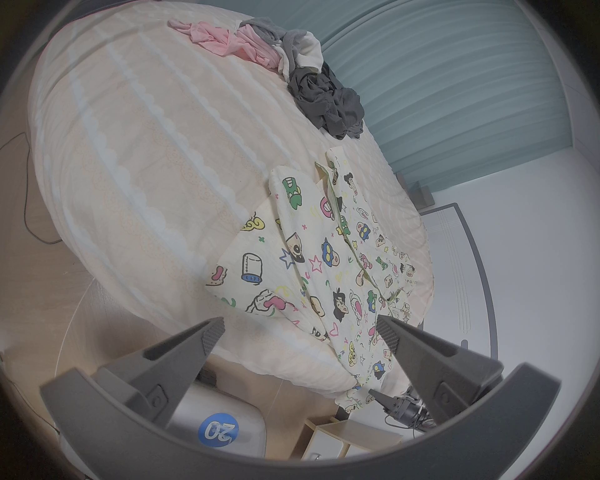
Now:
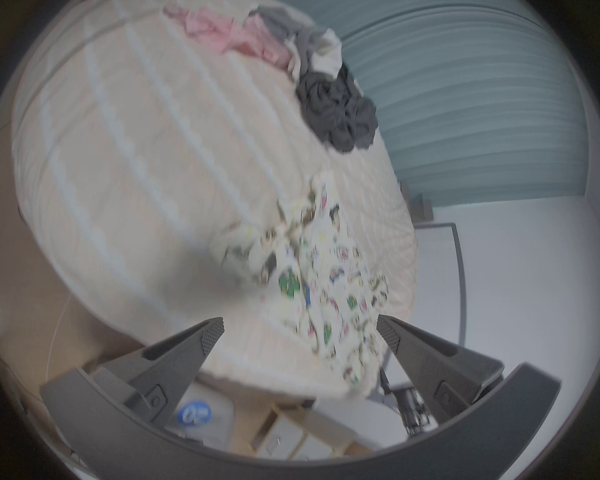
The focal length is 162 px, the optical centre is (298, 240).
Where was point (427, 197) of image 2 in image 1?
[424, 184]
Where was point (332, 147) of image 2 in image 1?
[327, 133]
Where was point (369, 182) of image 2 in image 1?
[367, 166]
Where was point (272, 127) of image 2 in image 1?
[275, 111]
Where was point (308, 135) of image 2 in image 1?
[305, 121]
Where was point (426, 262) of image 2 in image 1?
[436, 244]
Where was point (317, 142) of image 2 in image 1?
[313, 127]
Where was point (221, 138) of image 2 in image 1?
[235, 114]
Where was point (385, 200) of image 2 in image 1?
[385, 185]
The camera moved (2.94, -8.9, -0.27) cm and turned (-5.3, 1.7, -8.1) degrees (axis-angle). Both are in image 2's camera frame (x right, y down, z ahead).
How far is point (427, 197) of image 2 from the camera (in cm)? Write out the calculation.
Same point in image 1: (424, 184)
Lens distortion: too large to triangulate
Depth by eye: about 141.7 cm
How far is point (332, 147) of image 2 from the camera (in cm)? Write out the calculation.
Same point in image 1: (327, 133)
Lens distortion: too large to triangulate
Depth by eye: about 39.9 cm
